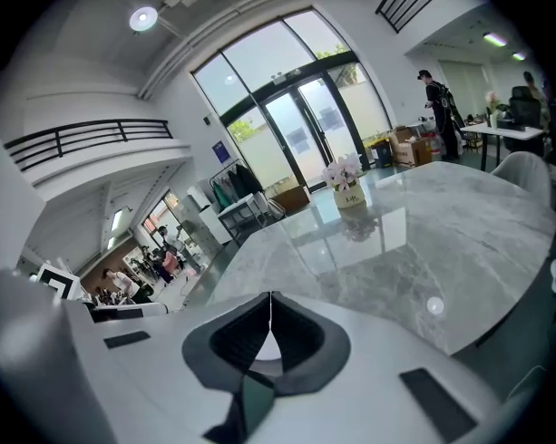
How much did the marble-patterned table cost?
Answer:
I can't tell the table's price from this picture.
Looking at this photo, what's the depth of point (x=328, y=278) (m)?
Answer:
Roughly 0.29 m.
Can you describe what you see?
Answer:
I see a bright, high-ceilinged indoor space with a glossy grey marble-patterned table holding a container of pale flowers, glass doors and hanging clothes behind it, a person in dark clothes standing on the right, and more people in the background on the left.
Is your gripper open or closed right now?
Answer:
It looks closed.
